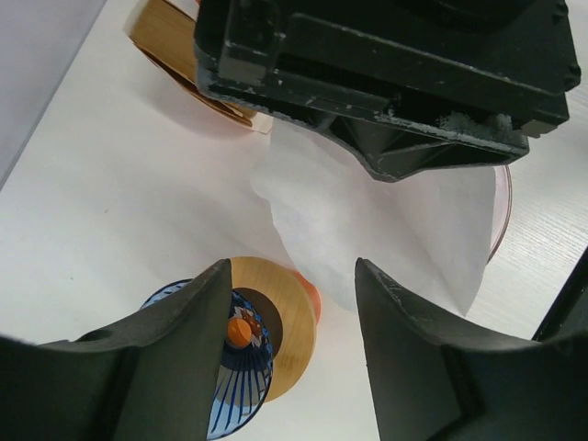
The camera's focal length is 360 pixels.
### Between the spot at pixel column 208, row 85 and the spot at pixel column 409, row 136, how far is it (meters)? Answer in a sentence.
As the crow flies, the spot at pixel column 409, row 136 to the spot at pixel column 208, row 85 is 0.078 metres.

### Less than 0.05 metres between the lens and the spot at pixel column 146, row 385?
Nope

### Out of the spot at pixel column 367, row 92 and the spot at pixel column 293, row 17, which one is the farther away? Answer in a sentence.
In this photo, of the spot at pixel column 367, row 92 and the spot at pixel column 293, row 17, the more distant one is the spot at pixel column 367, row 92.

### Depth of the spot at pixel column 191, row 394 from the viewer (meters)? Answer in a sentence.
The distance from the camera to the spot at pixel column 191, row 394 comes out to 0.093 metres.

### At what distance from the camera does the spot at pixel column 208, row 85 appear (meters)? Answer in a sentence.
The range from the camera to the spot at pixel column 208, row 85 is 0.093 metres.

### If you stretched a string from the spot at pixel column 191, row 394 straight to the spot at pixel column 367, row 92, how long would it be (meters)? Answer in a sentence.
The distance separating the spot at pixel column 191, row 394 and the spot at pixel column 367, row 92 is roughly 0.089 metres.

